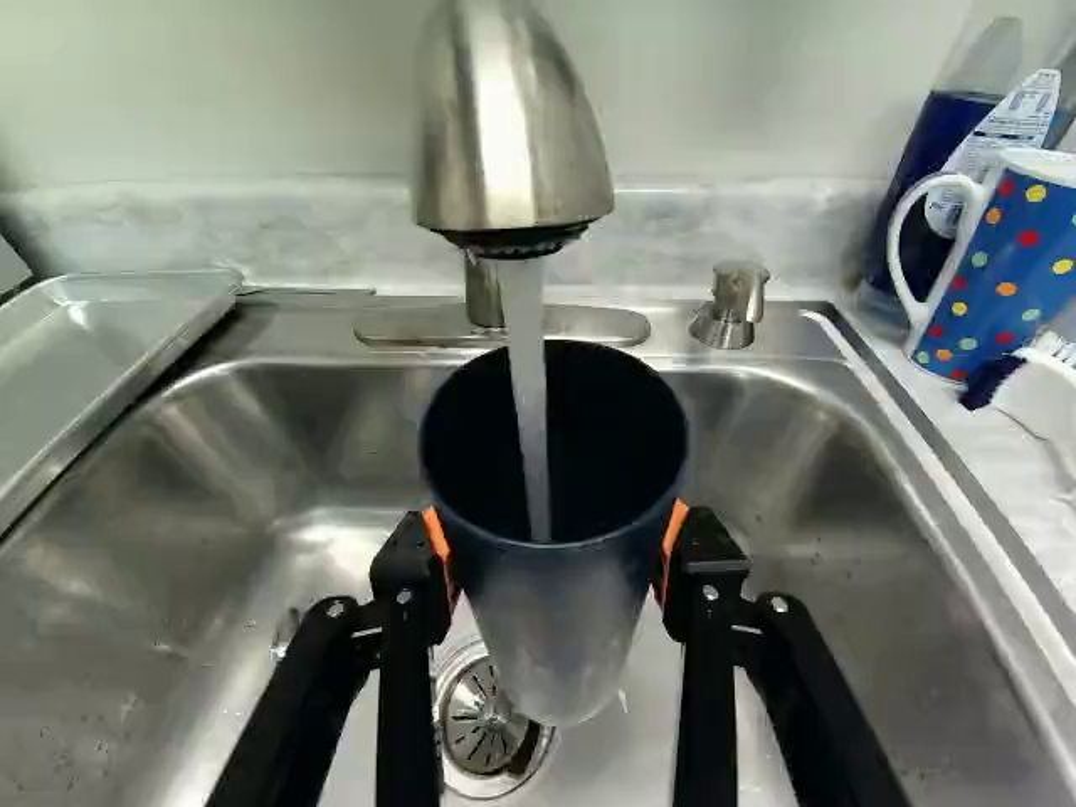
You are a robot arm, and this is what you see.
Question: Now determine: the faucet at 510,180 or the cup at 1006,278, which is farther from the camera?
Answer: The cup is more distant.

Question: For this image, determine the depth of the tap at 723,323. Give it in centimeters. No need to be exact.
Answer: 33 cm.

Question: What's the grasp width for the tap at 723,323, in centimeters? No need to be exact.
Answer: I'd put it at 4 cm.

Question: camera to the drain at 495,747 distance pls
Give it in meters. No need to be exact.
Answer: Depth: 0.32 m.

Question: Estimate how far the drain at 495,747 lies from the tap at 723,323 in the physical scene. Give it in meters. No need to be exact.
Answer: Best guess: 0.39 m.

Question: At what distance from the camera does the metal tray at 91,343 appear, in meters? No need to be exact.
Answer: Depth: 0.34 m.

